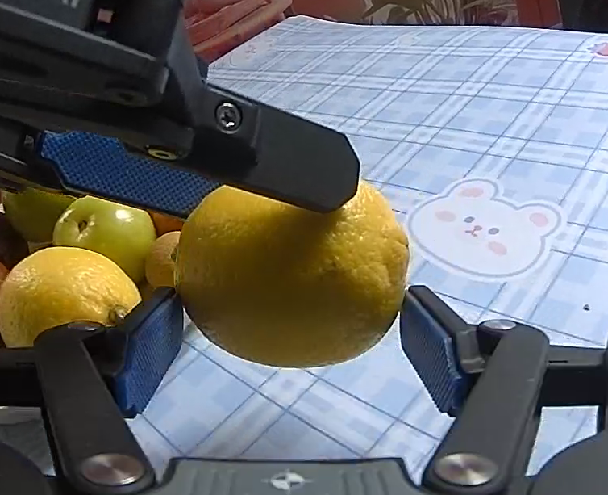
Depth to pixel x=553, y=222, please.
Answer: 7.9 inches.
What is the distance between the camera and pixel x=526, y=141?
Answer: 9.7 inches.
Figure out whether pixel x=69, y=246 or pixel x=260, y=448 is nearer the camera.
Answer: Pixel x=260, y=448.
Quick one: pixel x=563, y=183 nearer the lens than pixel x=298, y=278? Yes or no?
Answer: No.
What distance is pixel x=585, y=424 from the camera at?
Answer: 5.0 inches.
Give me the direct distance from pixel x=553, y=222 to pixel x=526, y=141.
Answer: 2.3 inches.
